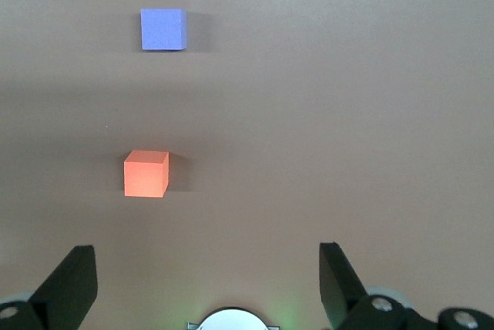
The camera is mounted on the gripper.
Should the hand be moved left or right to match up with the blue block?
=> Left.
